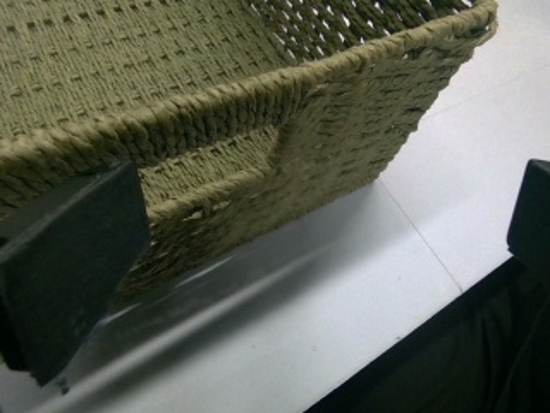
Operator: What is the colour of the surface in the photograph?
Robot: White or pale grey.
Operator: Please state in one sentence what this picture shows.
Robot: The picture shows a close view of a woven basket with a handle opening, resting on a pale surface between two dark gripper fingers.
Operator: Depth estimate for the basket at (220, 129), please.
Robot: Around 9.6 centimetres.
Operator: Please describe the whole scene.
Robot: A woven, yellowish-brown basket with a handle opening in its side occupies the upper left of the view and rests on a pale surface marked with thin lines. Two dark gripper fingers appear at the left and right edges, the left one close to the basket's rim. The lower right corner is dark, and shadows fall across the surface beneath the basket.
